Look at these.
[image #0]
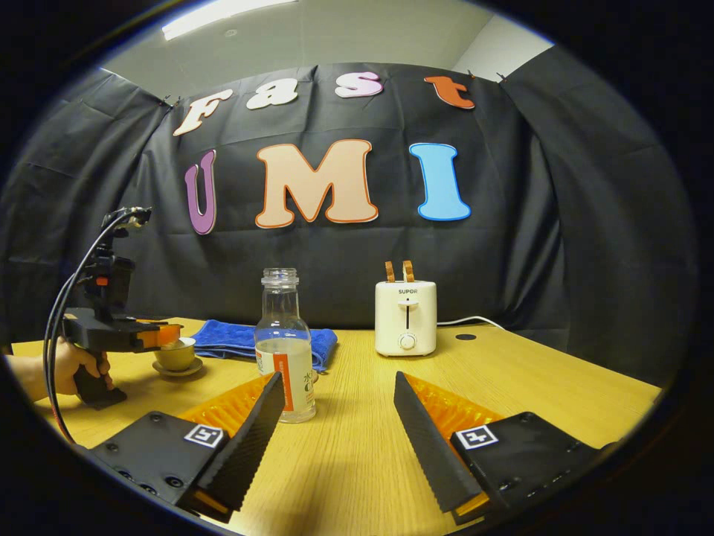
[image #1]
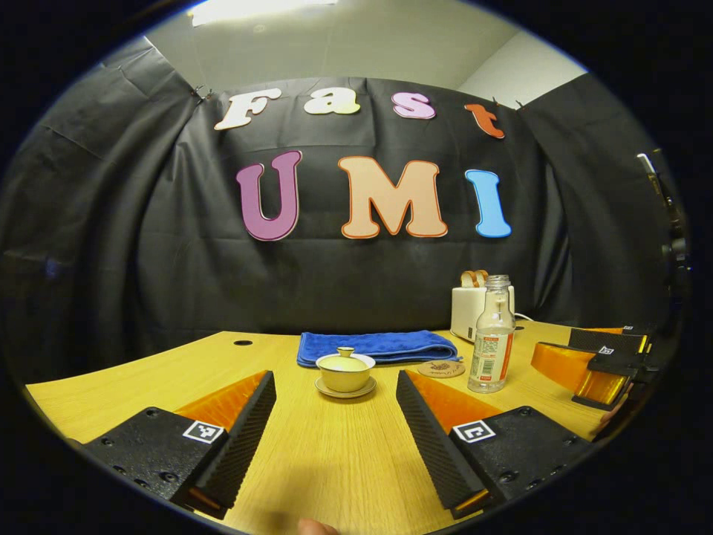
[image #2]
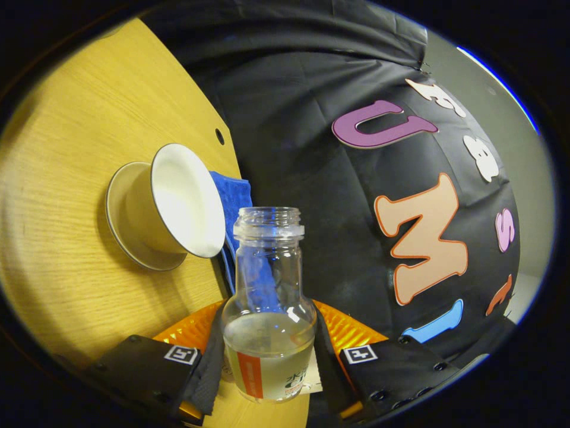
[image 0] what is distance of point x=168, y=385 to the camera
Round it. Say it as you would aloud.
twenty-four centimetres
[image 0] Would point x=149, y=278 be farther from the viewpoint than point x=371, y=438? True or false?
true
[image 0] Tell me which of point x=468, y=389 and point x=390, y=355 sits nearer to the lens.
point x=468, y=389
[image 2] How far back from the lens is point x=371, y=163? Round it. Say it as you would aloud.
fifty-one centimetres
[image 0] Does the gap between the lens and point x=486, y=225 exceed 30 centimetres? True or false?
true
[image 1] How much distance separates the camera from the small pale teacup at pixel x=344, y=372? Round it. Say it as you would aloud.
twenty-eight centimetres
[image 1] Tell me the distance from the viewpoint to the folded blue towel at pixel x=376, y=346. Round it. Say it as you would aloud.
forty-seven centimetres
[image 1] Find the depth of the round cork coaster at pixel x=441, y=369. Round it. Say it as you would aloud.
thirty-eight centimetres
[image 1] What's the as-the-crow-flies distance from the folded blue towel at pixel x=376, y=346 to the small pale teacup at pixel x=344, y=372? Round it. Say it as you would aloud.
twenty-one centimetres
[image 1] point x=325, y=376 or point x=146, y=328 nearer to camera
point x=325, y=376
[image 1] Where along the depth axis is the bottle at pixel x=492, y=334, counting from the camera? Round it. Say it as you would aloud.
twenty-seven centimetres
